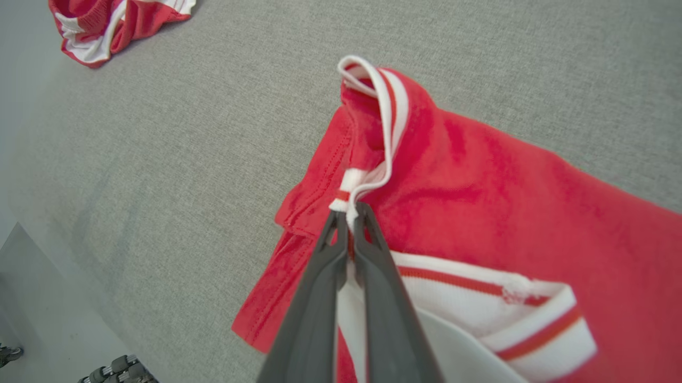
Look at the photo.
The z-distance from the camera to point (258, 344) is 0.156 m.
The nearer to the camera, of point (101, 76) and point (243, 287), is point (243, 287).
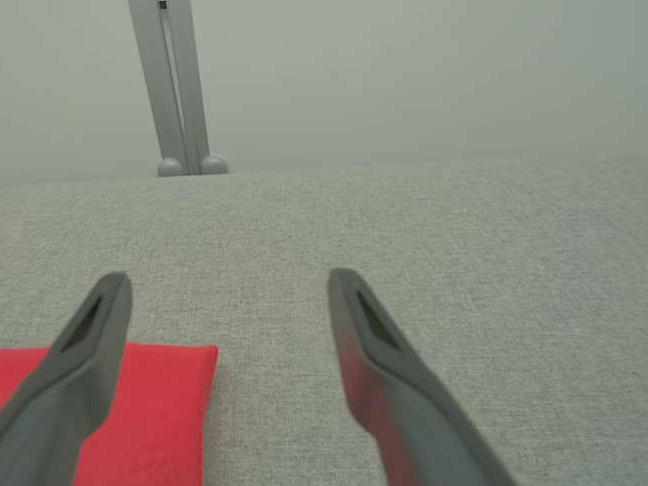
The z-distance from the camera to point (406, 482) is 0.074 m.
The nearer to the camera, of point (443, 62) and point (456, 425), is point (456, 425).
